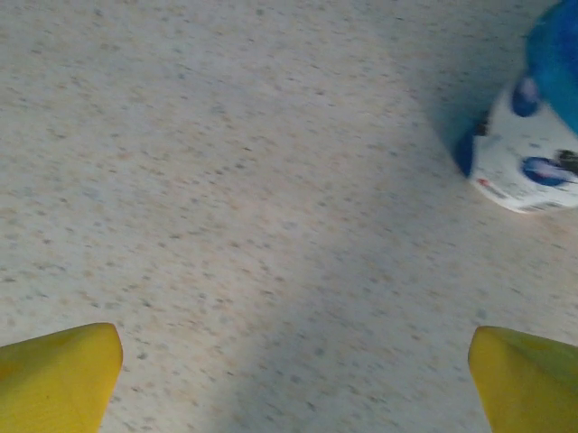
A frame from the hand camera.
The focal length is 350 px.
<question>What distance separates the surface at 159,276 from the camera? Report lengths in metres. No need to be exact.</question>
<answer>0.19 m</answer>
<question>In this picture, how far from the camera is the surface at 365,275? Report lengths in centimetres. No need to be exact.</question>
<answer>20 cm</answer>
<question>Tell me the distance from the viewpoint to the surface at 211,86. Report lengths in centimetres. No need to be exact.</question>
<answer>22 cm</answer>
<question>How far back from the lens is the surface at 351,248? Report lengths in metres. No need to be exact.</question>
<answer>0.20 m</answer>
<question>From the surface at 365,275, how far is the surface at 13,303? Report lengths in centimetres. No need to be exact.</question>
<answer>19 cm</answer>
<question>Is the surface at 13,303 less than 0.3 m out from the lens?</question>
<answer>Yep</answer>
